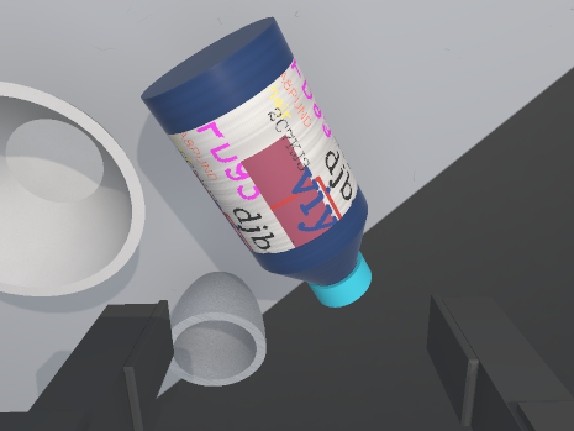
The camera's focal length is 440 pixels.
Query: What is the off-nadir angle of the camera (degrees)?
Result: 31
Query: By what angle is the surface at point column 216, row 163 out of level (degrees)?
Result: 27
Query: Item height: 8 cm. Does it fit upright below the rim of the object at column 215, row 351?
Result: No.
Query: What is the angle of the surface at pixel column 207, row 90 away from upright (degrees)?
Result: 88
